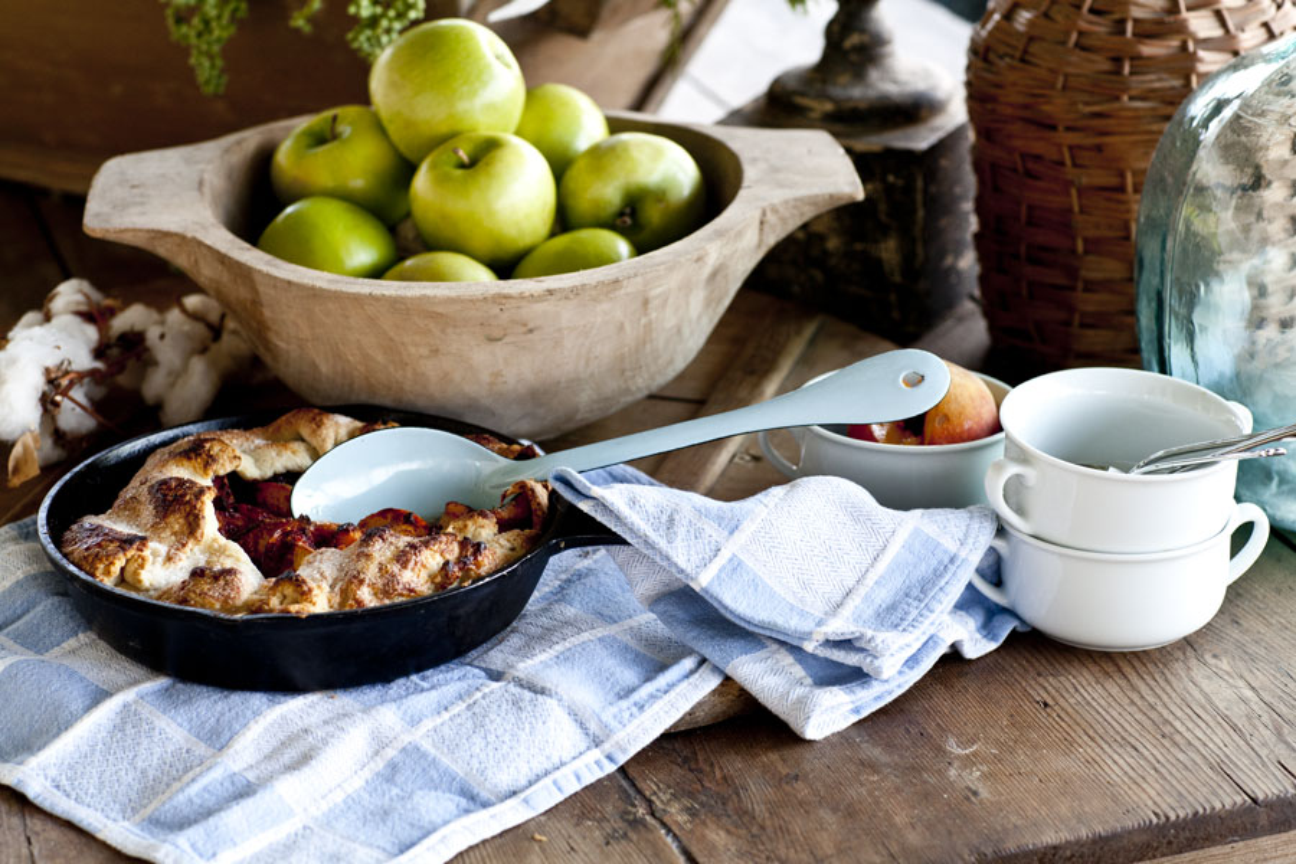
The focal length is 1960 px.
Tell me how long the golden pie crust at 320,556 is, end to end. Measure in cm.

22.6

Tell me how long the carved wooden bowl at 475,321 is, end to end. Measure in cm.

43.2

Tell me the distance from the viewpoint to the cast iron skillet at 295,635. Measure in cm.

90.9

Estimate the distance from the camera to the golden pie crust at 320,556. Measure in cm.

94.5

